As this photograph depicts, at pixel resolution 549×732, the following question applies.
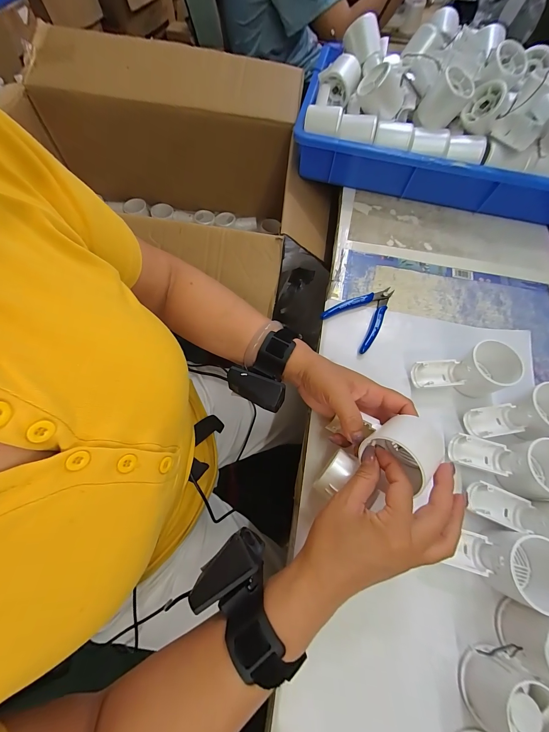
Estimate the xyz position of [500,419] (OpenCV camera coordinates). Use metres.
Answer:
(0.280, 0.067, 0.347)

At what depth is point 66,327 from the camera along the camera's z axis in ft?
0.561

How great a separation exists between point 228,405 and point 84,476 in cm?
35.2

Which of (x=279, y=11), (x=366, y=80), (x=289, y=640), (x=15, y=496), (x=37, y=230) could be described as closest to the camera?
(x=15, y=496)

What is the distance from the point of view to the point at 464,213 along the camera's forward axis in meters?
0.519

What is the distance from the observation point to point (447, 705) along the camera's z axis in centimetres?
24.8

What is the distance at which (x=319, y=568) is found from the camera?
209 millimetres

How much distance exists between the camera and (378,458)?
0.835 feet

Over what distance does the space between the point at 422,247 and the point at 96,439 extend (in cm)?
53.0

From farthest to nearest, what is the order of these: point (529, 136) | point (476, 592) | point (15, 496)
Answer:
point (529, 136)
point (476, 592)
point (15, 496)

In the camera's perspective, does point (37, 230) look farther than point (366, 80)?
No

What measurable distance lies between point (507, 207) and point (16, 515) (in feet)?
2.433

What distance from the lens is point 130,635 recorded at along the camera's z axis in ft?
1.220

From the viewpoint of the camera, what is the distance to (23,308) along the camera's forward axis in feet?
0.493

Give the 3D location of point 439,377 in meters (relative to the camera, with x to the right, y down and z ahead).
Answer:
(0.218, 0.015, 0.370)

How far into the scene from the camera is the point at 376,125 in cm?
46.1

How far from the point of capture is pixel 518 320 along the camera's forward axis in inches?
16.72

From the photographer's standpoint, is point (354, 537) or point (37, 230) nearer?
point (37, 230)

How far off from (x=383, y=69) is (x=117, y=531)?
2.246ft

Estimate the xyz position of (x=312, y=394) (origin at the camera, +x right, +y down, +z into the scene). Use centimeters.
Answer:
(4.0, 3.1, 30.1)

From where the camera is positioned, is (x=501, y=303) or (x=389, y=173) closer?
(x=501, y=303)

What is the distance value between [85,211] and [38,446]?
17.0 cm

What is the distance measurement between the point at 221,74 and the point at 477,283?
71.3 centimetres
